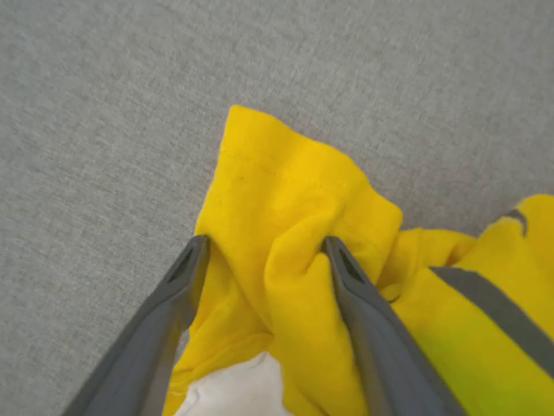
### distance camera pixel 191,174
10.7 centimeters

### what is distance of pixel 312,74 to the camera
11.7 centimeters

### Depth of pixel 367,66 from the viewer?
12.1 centimeters

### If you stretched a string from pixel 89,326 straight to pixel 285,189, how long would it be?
8.9 centimeters

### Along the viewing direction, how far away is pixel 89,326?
10.2 centimeters

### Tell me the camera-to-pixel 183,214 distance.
10.6 centimeters

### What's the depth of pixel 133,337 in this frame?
6.4 centimeters

